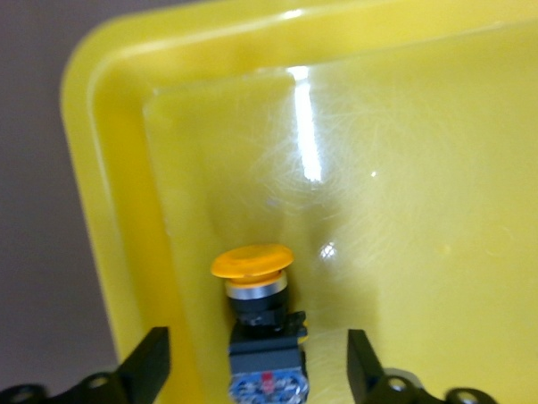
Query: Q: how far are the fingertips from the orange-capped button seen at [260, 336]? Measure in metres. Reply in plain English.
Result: The gap between the jaw tips and the orange-capped button seen at [260, 336] is about 0.004 m.
